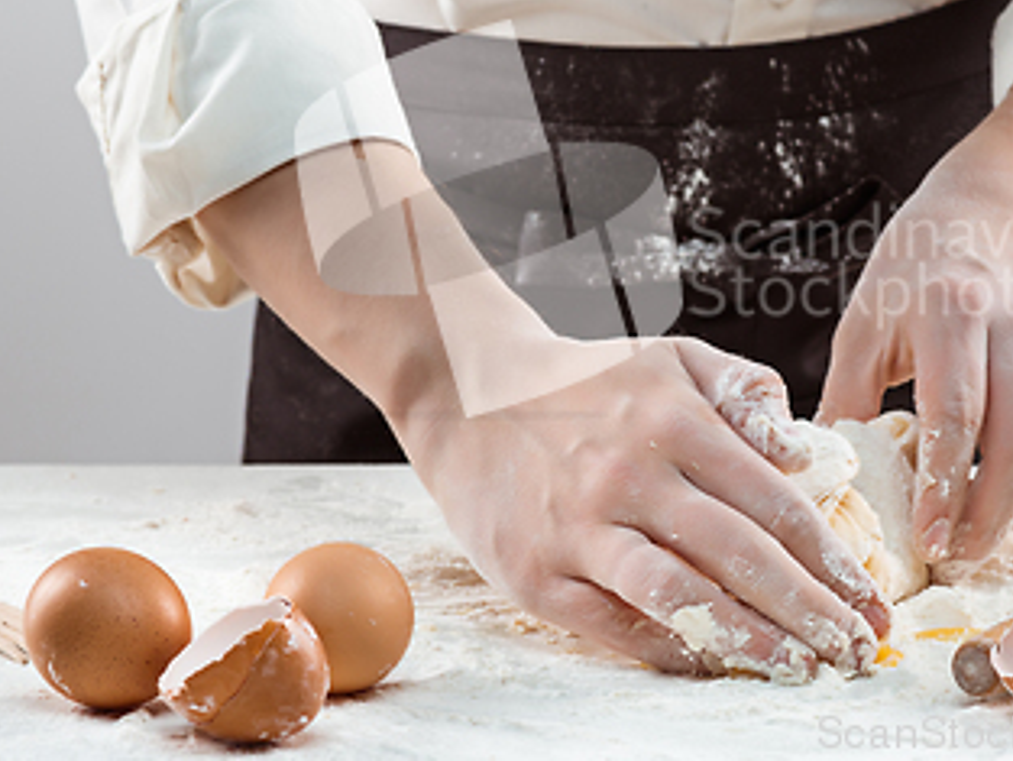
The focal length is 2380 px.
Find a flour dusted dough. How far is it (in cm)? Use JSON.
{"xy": [868, 493], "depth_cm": 84.9}
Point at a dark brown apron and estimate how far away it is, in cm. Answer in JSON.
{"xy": [720, 173], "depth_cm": 101.4}
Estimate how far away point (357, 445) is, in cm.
107.4
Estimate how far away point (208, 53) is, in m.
0.85
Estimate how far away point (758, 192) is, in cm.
102.0
